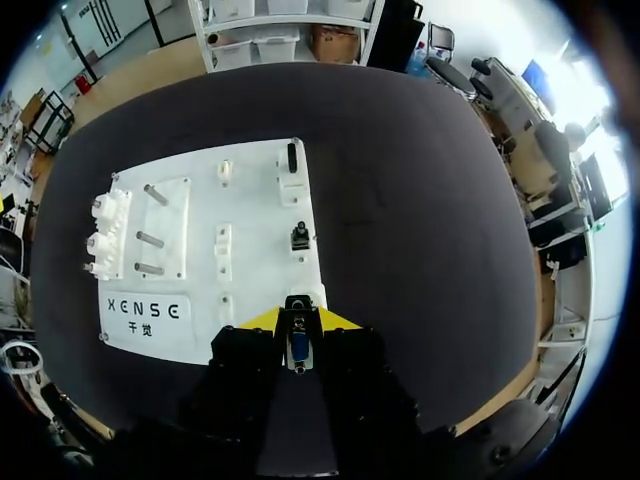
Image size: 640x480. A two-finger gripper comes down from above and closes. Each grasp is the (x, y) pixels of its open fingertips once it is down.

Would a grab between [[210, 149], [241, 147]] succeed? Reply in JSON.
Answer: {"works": false, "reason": "misses"}

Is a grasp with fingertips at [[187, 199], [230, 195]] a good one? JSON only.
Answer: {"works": false, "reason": "misses"}

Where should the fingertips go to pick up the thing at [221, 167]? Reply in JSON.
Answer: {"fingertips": [[212, 172], [241, 171]]}

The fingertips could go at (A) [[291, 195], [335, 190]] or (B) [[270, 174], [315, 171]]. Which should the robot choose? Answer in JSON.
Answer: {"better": "B", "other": "slips"}

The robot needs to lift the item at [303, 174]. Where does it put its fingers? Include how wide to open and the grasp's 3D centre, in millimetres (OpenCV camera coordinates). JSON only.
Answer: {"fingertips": [[273, 150], [312, 186]], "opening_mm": 60, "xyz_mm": [-17, -67, 208]}

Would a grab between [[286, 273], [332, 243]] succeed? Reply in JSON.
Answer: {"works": false, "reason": "slips"}

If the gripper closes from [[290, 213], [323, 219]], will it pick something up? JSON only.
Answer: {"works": false, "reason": "misses"}

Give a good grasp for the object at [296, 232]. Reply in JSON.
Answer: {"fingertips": [[280, 240], [319, 240]]}

